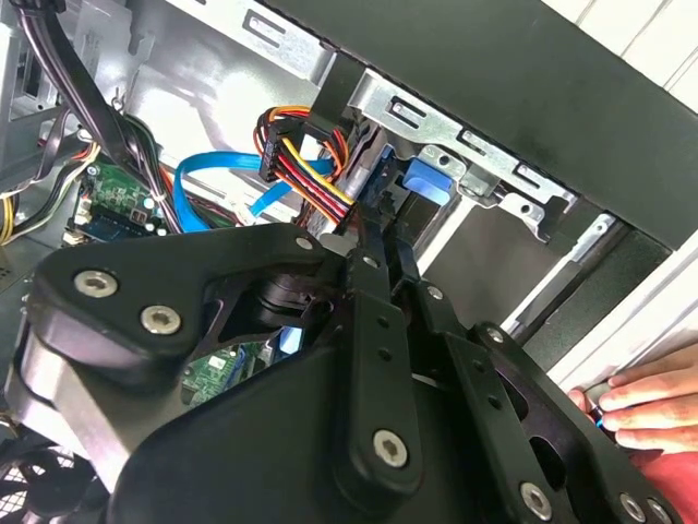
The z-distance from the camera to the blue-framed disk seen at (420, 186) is 15.1 centimetres.
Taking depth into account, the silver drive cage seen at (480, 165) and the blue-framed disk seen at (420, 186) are 2.1 centimetres apart.
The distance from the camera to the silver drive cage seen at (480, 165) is 14.1 centimetres.
